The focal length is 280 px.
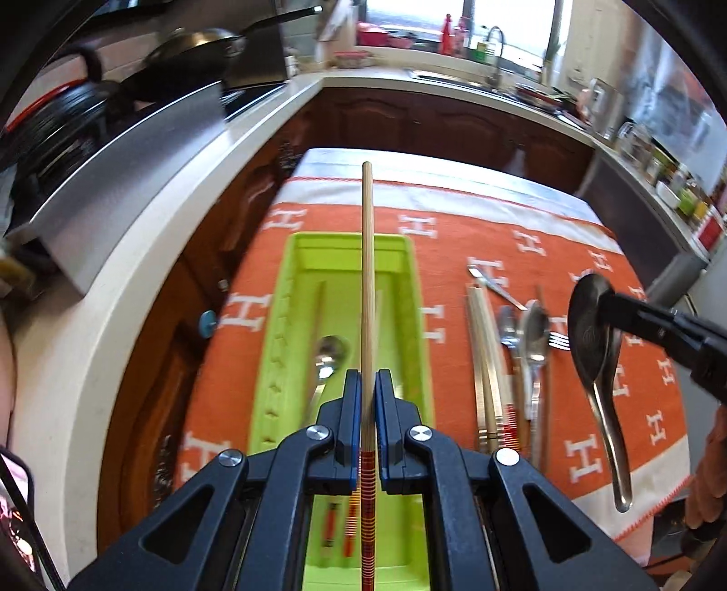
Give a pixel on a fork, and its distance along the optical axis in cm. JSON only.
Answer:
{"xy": [559, 340], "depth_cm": 25.8}

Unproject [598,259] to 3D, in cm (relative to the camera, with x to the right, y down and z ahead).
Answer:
(41.6, -8.7, 35.6)

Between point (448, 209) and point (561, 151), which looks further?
point (561, 151)

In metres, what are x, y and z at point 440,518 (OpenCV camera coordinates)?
(0.017, 0.047, 0.048)

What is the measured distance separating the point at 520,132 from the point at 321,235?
3.239 ft

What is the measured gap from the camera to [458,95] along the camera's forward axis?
2.284 feet

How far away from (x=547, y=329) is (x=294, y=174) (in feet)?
1.438

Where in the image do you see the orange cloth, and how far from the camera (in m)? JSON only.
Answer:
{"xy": [454, 237], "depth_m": 0.346}

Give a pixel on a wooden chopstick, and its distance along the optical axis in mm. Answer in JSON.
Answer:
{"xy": [367, 282], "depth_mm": 131}

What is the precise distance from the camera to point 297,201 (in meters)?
0.372

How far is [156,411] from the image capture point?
0.737ft

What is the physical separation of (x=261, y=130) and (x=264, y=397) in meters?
0.403

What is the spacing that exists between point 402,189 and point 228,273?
0.295 metres

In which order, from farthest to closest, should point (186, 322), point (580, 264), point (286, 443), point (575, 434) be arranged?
point (580, 264), point (186, 322), point (575, 434), point (286, 443)

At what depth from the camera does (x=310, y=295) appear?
27.6 centimetres

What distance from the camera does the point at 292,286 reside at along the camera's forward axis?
25.8 centimetres

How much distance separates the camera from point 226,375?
0.735ft

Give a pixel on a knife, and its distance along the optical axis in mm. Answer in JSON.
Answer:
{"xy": [492, 283], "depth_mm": 298}

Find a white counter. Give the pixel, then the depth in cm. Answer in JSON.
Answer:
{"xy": [150, 254], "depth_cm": 18.5}

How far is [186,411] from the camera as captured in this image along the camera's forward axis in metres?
0.279

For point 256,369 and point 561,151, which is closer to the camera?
point 256,369

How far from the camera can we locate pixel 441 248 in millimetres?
331

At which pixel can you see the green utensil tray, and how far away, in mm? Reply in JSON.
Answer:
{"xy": [411, 291], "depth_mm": 237}
